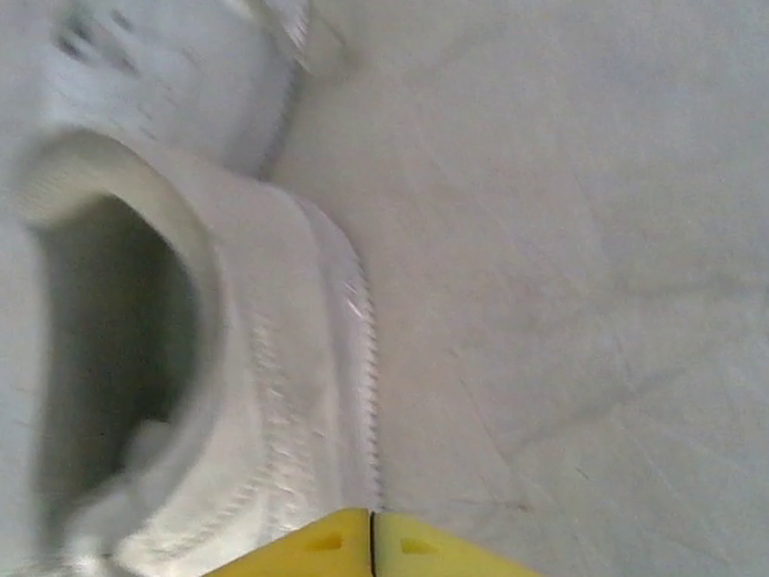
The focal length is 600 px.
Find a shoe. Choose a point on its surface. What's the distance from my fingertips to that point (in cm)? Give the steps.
Where the fingertips would meet: at (372, 545), depth ≈ 9.3 cm
Shoe: at (178, 48), depth ≈ 20.3 cm
Forward = object depth − fingertip depth = 20.3 − 9.3 = 11.0 cm
Right of the fingertips ≈ -6.4 cm
Down from the fingertips ≈ -12.7 cm
Straight-line distance = √(forward² + right² + down²) = √(11.0² + (-6.4)² + (-12.7)²) = 18.0 cm
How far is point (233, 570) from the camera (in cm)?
7.3
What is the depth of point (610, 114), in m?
0.207
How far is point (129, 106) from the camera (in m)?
0.208
